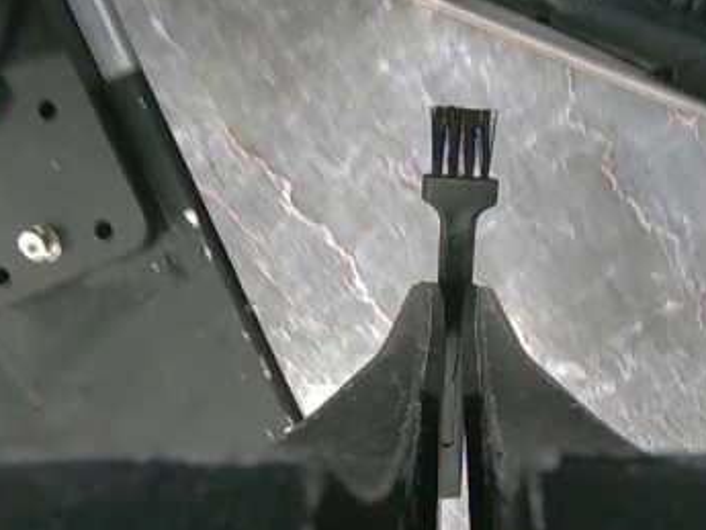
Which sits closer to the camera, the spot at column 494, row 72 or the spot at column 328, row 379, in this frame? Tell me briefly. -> The spot at column 494, row 72 is nearer.
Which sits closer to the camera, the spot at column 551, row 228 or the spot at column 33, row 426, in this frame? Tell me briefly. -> The spot at column 551, row 228 is nearer.
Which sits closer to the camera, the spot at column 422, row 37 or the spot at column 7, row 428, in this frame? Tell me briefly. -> The spot at column 422, row 37 is nearer.
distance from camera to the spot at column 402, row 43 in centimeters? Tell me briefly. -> The depth is 23 cm.
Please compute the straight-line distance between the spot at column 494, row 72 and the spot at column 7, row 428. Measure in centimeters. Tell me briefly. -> About 20 cm apart.
